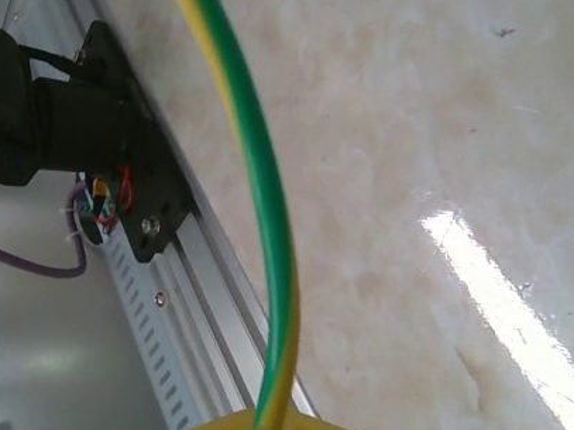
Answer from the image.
Of the point at 521,410 and the point at 296,52, the one with the larger depth is the point at 296,52.
The camera's distance to the point at 58,145 is greater than its distance to the pale bench at 490,96 by 13.7 cm.
In this image, the depth of the point at 343,121 is roughly 26.2 cm.
The camera is separated from the point at 481,258 by 21.2 cm.
